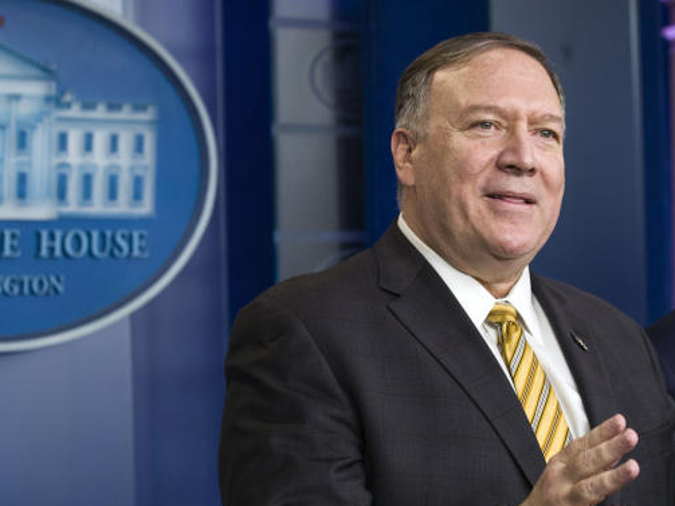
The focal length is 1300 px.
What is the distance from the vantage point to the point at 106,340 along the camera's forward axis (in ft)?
11.3

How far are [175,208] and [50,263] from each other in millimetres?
361

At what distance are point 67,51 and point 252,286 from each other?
85 cm

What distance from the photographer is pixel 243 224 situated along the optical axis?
3754 mm

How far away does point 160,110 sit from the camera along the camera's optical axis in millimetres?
3466

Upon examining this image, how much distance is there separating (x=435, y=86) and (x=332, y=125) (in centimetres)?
198

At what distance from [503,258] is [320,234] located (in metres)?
2.04

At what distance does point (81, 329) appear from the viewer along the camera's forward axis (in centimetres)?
332

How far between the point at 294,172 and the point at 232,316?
1.44 feet

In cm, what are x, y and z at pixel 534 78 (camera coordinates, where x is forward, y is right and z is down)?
(170, 26, -23)

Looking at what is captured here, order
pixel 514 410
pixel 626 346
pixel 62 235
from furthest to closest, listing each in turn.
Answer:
1. pixel 62 235
2. pixel 626 346
3. pixel 514 410

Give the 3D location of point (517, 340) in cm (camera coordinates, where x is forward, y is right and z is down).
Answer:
(164, 23, 11)

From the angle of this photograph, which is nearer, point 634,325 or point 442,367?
point 442,367

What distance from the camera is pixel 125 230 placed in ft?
11.2

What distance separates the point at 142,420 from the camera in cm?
353

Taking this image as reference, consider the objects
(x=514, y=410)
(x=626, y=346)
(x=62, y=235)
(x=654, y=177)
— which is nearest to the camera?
(x=514, y=410)

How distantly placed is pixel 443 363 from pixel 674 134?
9.66 feet

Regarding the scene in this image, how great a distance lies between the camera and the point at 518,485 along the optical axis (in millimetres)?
1487

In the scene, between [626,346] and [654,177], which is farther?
[654,177]

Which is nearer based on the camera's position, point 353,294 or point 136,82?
point 353,294

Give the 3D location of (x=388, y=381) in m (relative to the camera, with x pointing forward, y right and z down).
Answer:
(1.51, 0.06, 0.15)

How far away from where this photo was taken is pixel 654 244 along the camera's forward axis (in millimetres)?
4060

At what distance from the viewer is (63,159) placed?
3.37 m
